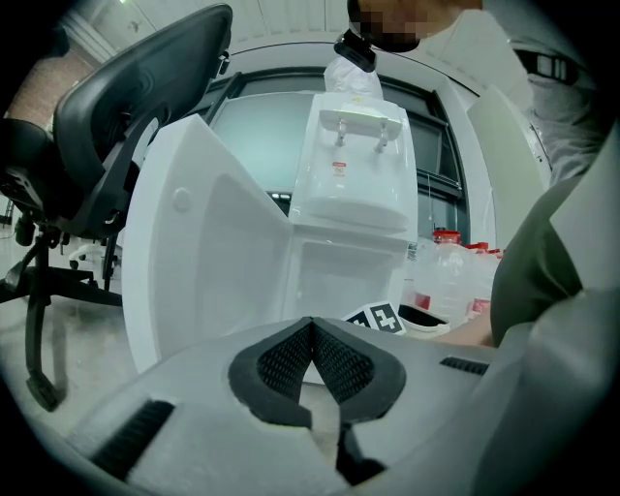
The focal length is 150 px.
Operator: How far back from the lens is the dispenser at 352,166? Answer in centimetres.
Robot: ~34.4 cm
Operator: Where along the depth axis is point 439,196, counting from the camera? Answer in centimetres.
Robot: ~101.2 cm
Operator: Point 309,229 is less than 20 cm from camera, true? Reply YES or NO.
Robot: NO
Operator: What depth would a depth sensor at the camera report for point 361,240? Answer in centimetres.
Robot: ~33.3 cm
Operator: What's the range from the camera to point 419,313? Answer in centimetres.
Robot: ~43.4 cm
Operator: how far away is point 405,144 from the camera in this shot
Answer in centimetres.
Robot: ~31.2 cm
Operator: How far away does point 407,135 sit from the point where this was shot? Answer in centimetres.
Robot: ~31.1 cm
